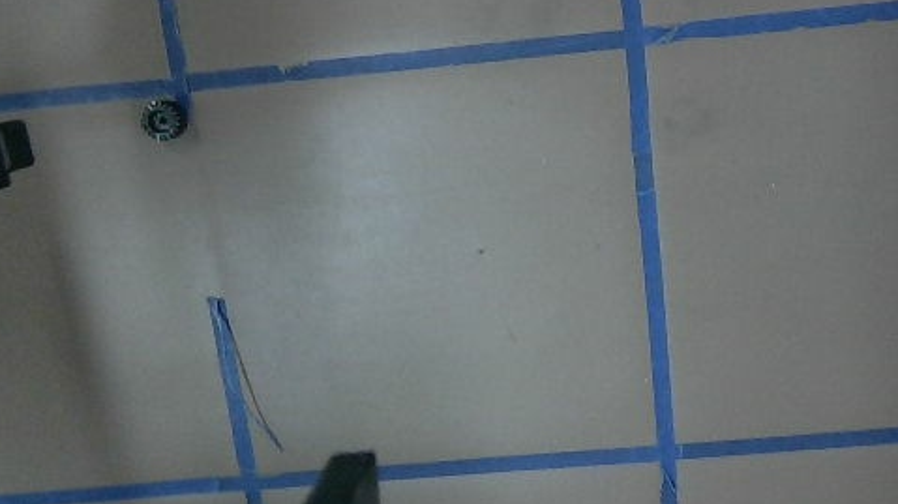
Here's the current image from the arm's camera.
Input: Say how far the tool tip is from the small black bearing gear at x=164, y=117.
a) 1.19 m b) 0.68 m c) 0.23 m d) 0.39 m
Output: d) 0.39 m
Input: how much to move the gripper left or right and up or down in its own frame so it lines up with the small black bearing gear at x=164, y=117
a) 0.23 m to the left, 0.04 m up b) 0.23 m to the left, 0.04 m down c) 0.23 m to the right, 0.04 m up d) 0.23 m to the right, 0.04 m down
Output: a) 0.23 m to the left, 0.04 m up
